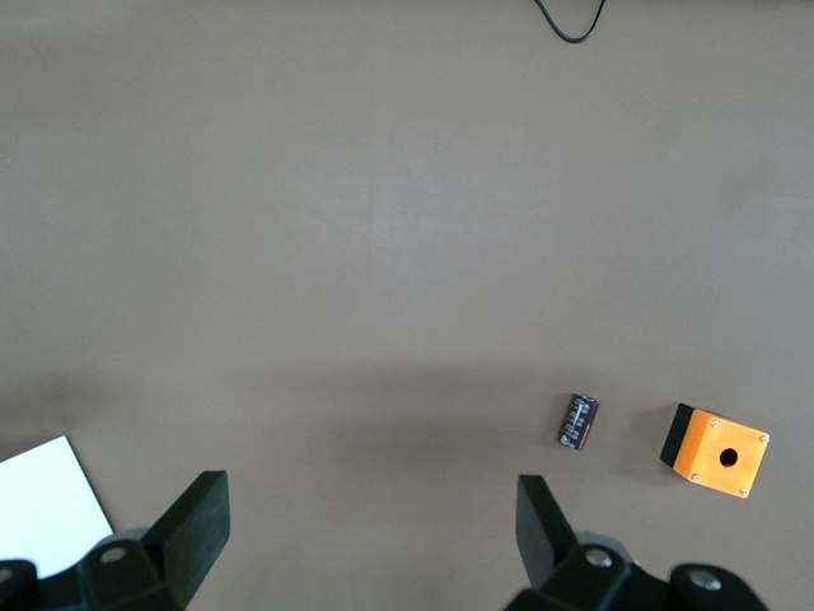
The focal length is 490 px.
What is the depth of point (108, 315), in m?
0.596
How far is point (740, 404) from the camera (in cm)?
60.6
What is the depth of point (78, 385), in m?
0.602
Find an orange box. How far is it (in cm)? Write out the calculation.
Position in the image: (716, 452)
Endpoints: (701, 483), (725, 419)
Size in the image = sqrt((725 - 701)^2 + (483 - 419)^2) = 68 px
Actual size: about 7.8 cm
Depth = focal length * actual size / size in the image = 490 * 7.8 / 68 = 56.2 cm
